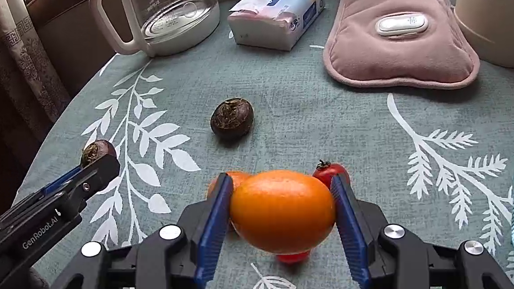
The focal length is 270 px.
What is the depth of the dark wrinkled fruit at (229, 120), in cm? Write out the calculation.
Real size: about 4.3 cm
Edge pixels: (212, 129), (252, 109)
Size in the image = sqrt((252 - 212)^2 + (129 - 109)^2) = 45 px
Distance = focal length * real size / size in the image = 270 * 4.3 / 45 = 25.8 cm
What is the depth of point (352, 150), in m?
0.221
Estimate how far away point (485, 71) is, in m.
0.243
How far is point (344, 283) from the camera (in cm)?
15.0
